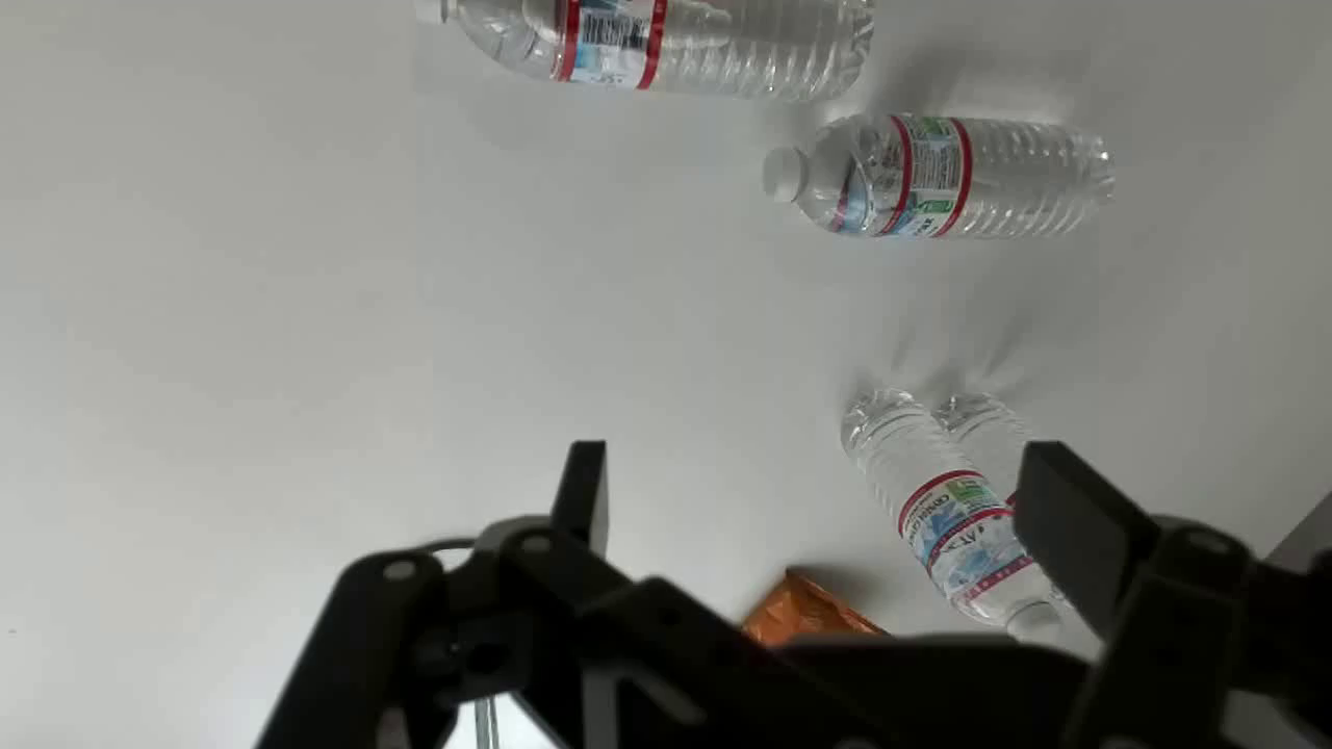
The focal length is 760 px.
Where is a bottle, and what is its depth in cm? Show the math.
Pixel: (899, 175)
Endpoints: (937, 237), (939, 118)
Apparent size = √((939 − 937)² + (237 − 118)²) = 119 px
Real size ≈ 6.2 cm
Distance = focal length × real size / apparent size = 760 × 6.2 / 119 = 39.6 cm
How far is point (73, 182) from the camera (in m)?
0.34
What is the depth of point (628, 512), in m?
0.55
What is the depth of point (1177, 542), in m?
0.12
